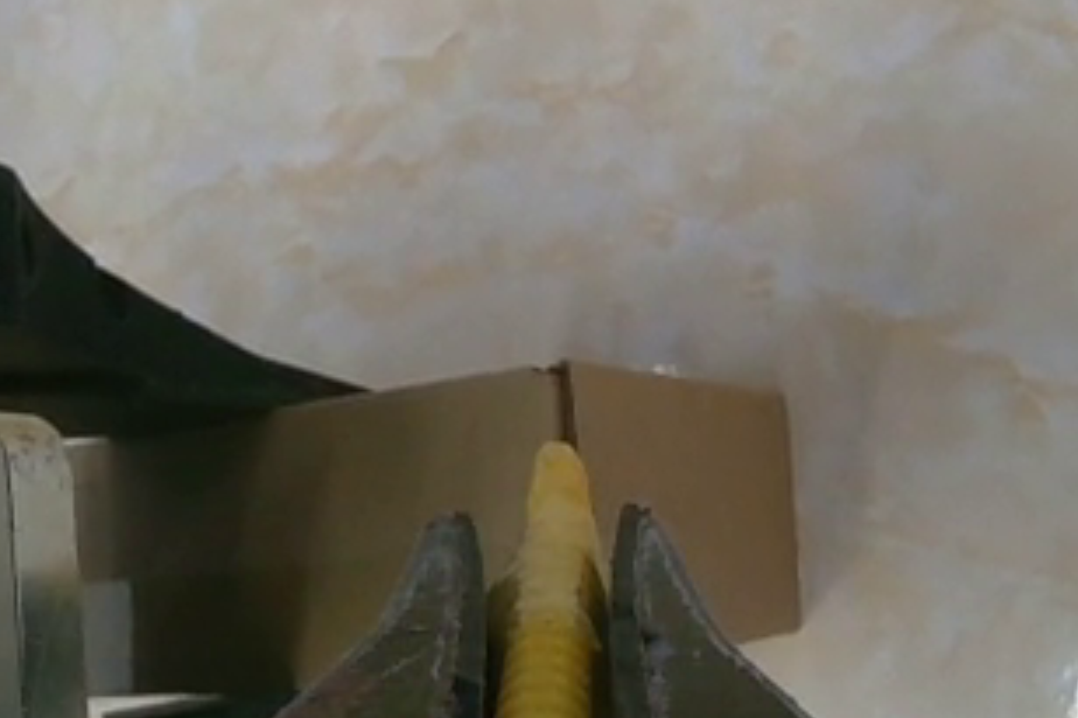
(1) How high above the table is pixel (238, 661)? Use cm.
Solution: Its height is 9.3 cm.
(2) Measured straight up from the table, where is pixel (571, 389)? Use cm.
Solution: It's 9.0 cm up.
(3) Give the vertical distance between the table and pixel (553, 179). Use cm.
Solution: It's 0.0 cm up.
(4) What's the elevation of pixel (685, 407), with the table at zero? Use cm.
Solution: It's 4.8 cm up.
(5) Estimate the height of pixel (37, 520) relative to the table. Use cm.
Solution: Its height is 19.3 cm.
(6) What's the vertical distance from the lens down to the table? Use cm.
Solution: The camera is at 27.8 cm.
